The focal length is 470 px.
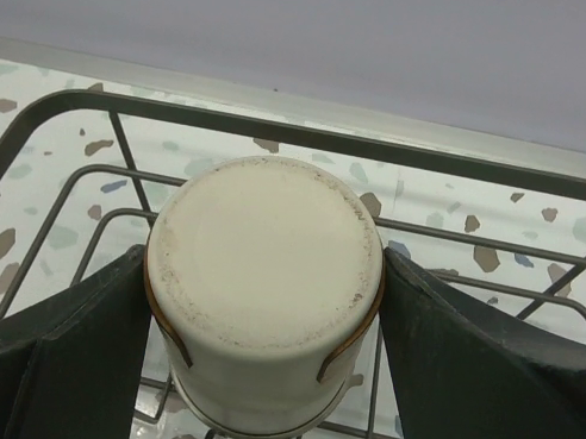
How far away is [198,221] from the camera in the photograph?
12.2cm

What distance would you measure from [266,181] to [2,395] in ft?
0.278

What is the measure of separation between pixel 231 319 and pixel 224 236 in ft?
0.075

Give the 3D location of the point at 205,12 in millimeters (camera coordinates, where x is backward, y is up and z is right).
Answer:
(-305, 139, -59)

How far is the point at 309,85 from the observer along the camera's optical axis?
1.104 feet

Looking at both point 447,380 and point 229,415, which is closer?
point 447,380

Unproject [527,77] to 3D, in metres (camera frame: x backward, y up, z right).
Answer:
(-0.297, 0.089, 0.147)

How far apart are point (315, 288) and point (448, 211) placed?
19.3 centimetres

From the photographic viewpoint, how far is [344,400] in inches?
9.14

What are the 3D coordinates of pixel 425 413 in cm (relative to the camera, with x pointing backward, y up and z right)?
(-10.6, -4.3, 2.9)

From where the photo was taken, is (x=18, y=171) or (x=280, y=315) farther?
(x=18, y=171)

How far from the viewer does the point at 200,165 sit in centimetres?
29.2

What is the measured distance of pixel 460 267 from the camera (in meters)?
0.268

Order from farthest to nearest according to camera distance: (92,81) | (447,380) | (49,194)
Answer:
(92,81), (49,194), (447,380)

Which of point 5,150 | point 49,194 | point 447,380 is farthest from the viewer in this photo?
point 49,194

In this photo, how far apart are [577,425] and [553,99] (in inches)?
11.88

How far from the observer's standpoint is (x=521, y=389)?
2.60 inches

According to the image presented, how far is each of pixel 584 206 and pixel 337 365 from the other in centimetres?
24.2

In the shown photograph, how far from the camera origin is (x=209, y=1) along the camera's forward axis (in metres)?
0.297

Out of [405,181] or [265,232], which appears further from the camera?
[405,181]

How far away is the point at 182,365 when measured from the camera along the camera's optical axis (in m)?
0.121

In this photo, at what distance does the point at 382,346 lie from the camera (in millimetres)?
246

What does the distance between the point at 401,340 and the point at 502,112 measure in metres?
0.253
